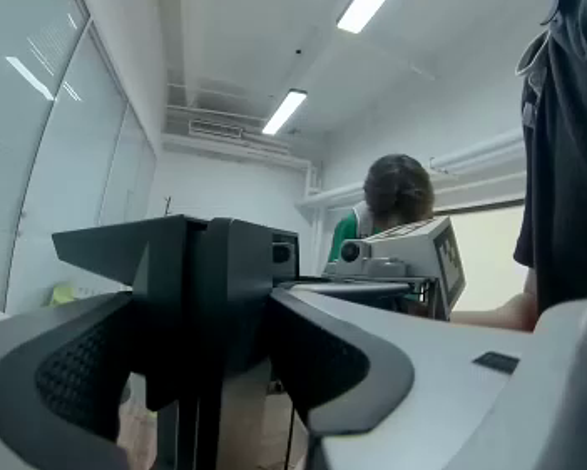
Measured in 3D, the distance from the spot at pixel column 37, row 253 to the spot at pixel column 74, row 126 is 79 centimeters.
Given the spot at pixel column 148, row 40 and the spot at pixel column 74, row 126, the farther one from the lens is the spot at pixel column 148, row 40.
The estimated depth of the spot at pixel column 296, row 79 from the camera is 277 centimeters.
